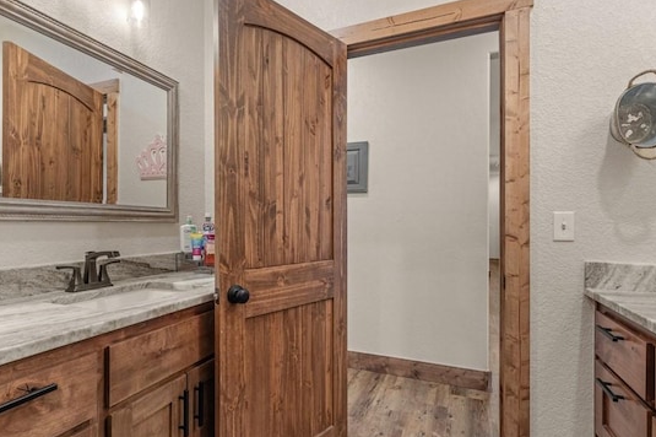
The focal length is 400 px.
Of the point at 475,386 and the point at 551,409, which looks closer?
the point at 551,409

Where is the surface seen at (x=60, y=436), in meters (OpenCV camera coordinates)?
(-0.68, 0.55, 0.99)

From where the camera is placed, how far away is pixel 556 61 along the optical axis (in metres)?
1.81

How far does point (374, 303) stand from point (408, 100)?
157cm

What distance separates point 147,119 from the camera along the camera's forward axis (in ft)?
6.71

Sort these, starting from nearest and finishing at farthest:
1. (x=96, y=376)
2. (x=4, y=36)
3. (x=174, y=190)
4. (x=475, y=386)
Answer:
1. (x=96, y=376)
2. (x=4, y=36)
3. (x=174, y=190)
4. (x=475, y=386)

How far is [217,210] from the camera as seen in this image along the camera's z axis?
141 cm

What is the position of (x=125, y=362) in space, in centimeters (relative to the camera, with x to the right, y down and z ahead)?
(-60, 43, 117)

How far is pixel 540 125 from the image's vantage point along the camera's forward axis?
5.98ft

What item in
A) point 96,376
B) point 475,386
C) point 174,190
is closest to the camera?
point 96,376

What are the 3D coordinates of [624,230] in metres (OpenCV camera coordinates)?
(1.22, 0.05, 1.73)

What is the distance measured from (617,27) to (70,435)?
2.42 m

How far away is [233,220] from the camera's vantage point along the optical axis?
145 cm

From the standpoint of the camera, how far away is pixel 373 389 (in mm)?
2828

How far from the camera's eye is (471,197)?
290cm

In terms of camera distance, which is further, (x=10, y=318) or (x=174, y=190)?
(x=174, y=190)

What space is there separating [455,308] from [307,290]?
1.58 m

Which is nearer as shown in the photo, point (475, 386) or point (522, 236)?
point (522, 236)

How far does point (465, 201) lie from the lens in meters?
2.91

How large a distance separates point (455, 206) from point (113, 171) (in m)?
2.20

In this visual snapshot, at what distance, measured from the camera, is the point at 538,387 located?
1808 millimetres

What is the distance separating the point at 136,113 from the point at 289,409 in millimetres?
1570

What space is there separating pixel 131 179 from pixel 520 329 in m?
1.93
